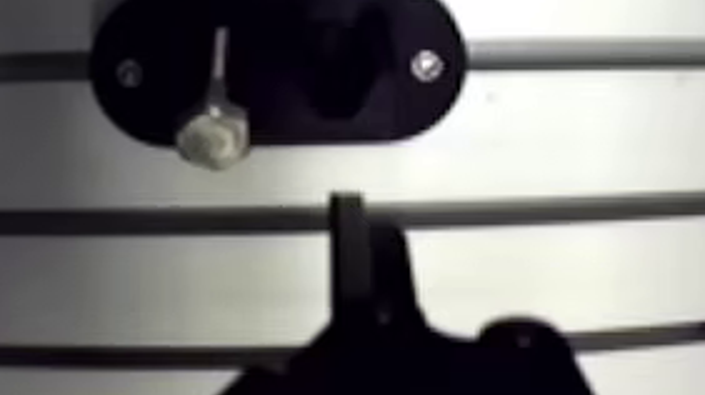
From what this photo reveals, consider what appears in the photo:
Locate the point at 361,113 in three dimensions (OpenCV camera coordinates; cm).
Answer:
(0.2, -2.3, 26.3)

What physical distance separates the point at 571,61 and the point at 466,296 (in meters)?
0.082

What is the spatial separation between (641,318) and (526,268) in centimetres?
4.8

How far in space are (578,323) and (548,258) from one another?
29 mm

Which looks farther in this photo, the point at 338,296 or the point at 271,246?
the point at 271,246

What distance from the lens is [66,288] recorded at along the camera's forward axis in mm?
295

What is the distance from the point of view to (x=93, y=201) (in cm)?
28.3

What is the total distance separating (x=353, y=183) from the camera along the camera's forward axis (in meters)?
0.286

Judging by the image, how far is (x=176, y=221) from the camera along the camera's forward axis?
29.3 centimetres

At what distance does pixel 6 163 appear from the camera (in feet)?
0.910

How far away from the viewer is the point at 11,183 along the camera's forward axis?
0.919 ft

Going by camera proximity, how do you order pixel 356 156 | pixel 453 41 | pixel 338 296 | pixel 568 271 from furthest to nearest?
pixel 568 271, pixel 356 156, pixel 453 41, pixel 338 296

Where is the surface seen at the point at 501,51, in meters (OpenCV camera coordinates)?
(0.044, -0.043, 0.277)

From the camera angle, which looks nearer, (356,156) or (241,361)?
(356,156)

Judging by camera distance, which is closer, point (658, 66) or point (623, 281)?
point (658, 66)

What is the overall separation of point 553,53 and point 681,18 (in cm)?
4.1

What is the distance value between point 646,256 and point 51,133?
0.627ft

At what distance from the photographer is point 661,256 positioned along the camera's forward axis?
30.4 cm

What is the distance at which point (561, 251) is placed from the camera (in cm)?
30.0

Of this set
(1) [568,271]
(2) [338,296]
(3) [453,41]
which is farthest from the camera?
(1) [568,271]

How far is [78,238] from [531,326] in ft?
0.641

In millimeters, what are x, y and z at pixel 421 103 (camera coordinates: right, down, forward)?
(19, -26, 265)

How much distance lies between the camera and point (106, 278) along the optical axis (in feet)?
0.966
